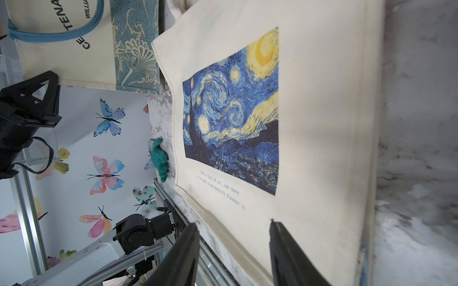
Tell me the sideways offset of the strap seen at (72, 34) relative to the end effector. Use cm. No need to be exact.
30 centimetres to the left, approximately.
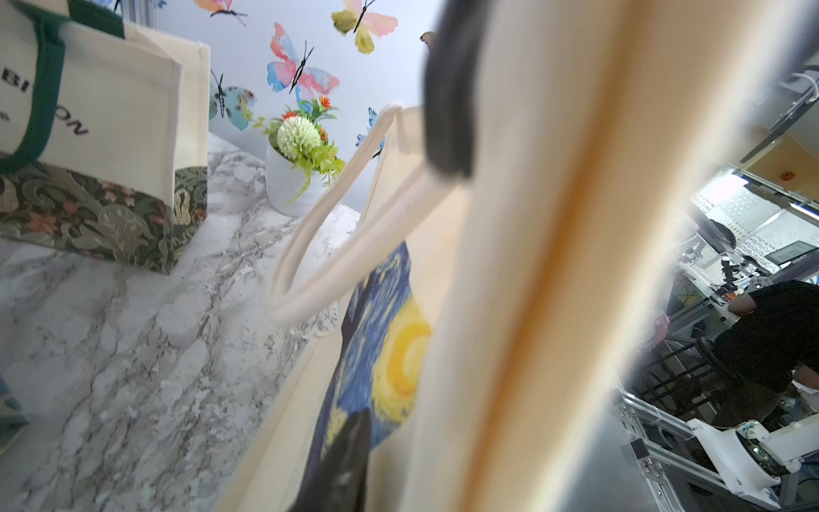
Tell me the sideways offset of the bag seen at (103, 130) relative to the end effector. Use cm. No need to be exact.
29 centimetres to the left, approximately.
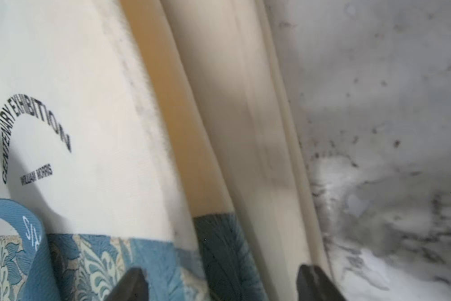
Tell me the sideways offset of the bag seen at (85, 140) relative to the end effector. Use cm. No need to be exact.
6 centimetres to the left, approximately.
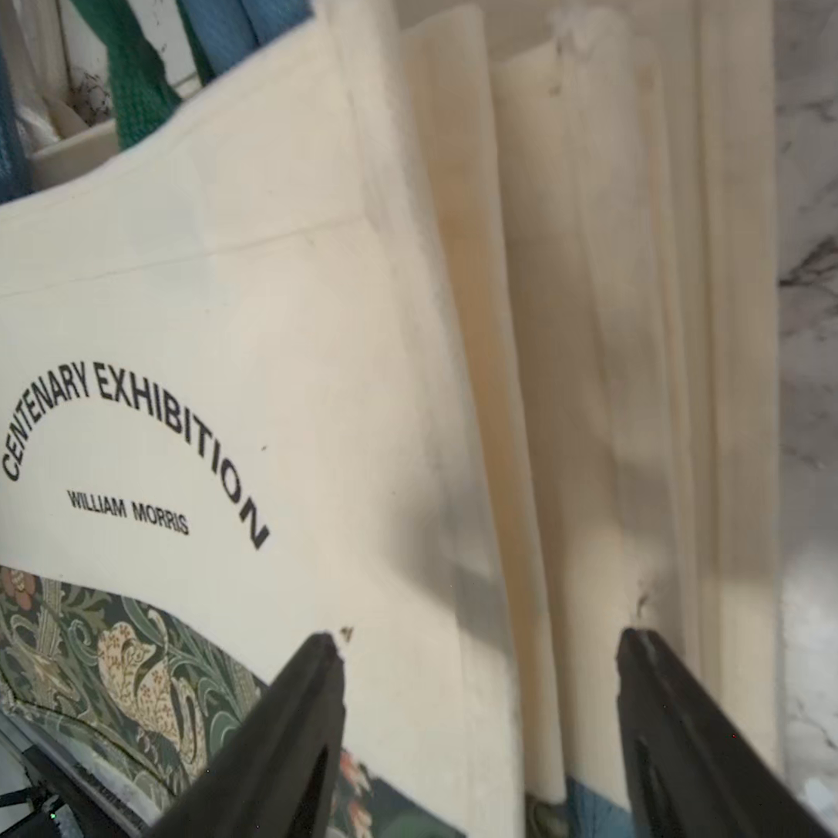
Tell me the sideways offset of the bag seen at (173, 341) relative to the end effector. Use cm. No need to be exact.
8 centimetres to the left, approximately.
